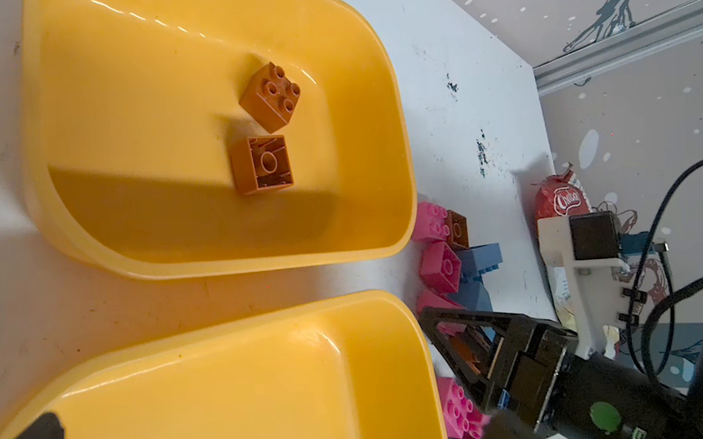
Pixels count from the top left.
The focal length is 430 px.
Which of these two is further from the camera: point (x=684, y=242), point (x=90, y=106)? Point (x=684, y=242).
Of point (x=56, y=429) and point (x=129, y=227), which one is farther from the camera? Point (x=129, y=227).
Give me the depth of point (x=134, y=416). 7.8 in.
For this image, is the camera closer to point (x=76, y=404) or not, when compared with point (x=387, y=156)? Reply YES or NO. YES.
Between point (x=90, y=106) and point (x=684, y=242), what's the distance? 33.0 in.
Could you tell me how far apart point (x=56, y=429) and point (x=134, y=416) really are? 5.1 in.
